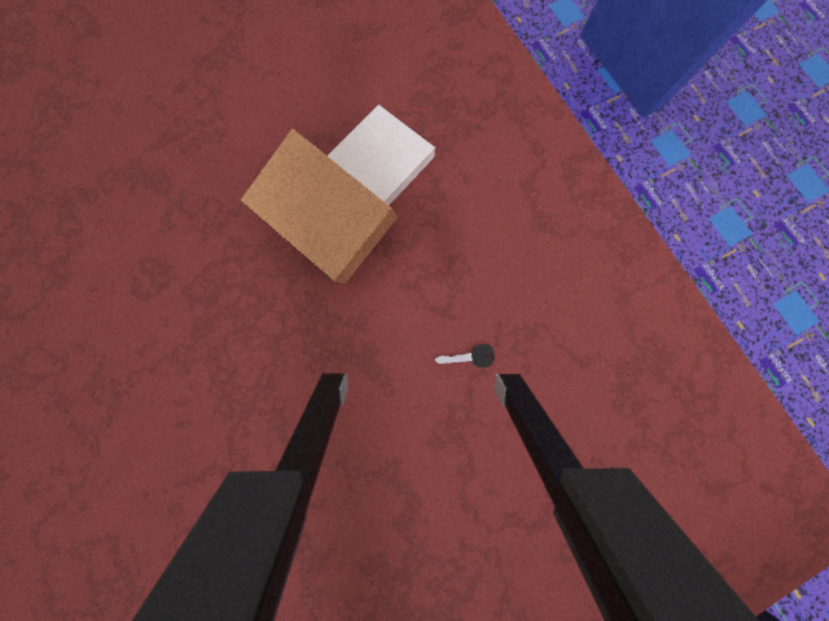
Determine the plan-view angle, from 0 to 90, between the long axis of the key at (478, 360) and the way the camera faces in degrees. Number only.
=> 86
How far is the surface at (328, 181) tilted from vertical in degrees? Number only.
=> 77
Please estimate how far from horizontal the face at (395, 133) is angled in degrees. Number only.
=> 0
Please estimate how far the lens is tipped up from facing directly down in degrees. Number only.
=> 10
